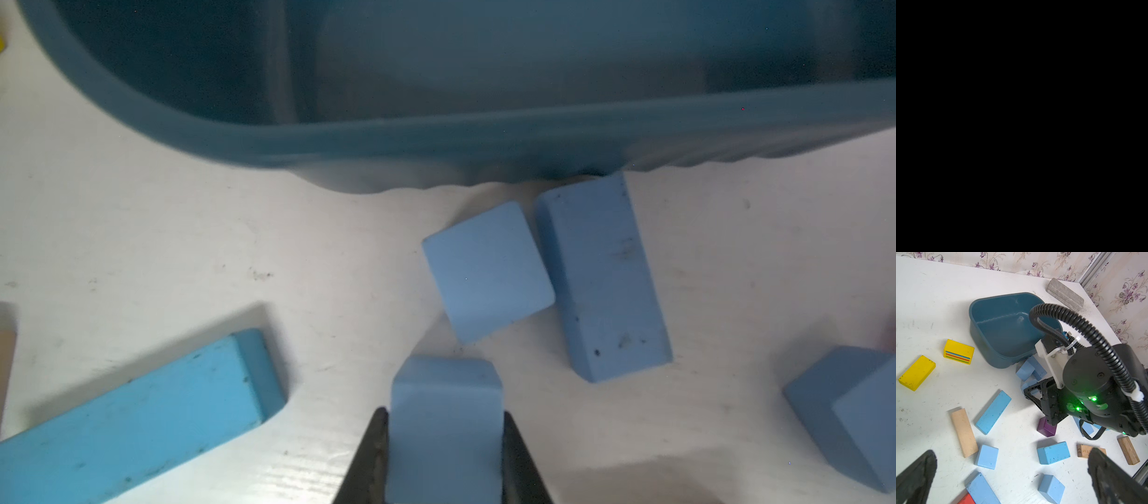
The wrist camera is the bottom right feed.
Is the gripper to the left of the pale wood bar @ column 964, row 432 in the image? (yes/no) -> no
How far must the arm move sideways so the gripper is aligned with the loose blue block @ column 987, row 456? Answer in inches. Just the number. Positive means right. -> -1.7
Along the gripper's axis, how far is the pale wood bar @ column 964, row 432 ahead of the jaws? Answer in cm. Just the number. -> 13.2
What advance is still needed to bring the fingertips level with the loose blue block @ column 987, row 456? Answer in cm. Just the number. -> 10.4
